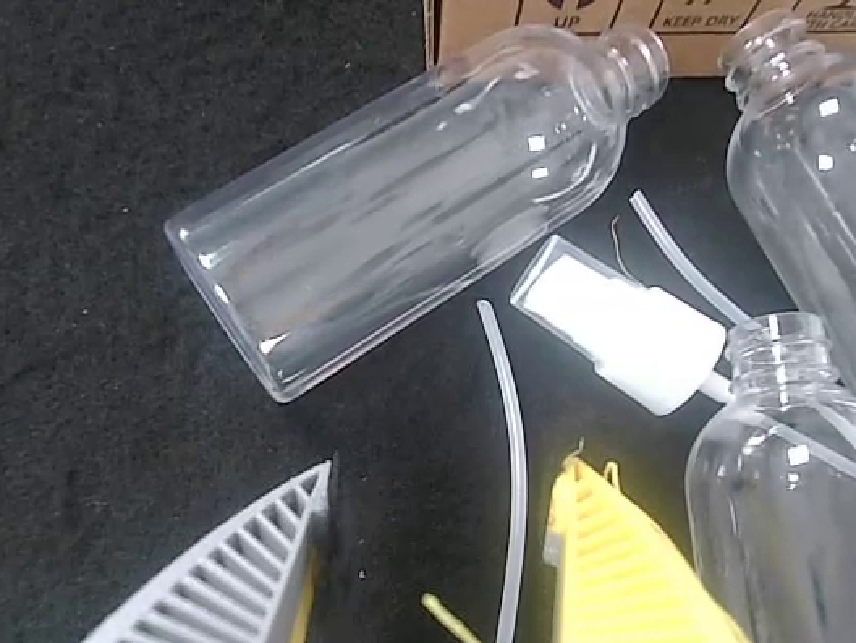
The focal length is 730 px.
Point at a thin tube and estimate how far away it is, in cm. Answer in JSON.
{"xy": [515, 428], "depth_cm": 16.6}
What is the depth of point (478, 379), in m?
0.171
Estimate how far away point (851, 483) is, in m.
0.133
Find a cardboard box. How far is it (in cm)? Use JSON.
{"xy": [694, 28], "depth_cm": 16.4}
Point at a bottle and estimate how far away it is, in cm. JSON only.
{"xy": [339, 242], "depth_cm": 13.9}
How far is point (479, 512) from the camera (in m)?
0.160
